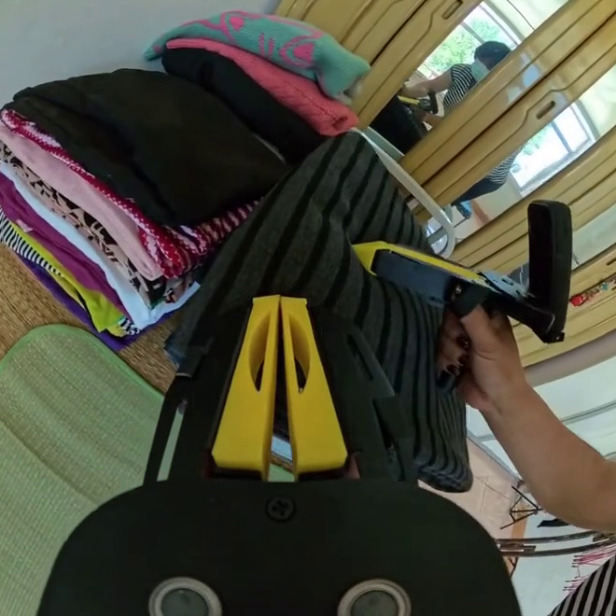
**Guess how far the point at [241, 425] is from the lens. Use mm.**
It's about 68 mm away.

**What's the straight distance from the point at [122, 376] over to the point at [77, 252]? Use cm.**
About 20.3 cm, straight-line.

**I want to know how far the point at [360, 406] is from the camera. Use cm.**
Roughly 7.6 cm from the viewpoint.

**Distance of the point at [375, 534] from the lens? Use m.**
Around 0.042 m.

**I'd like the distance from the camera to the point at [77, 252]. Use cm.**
19.5 cm.

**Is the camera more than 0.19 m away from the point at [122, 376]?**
Yes.

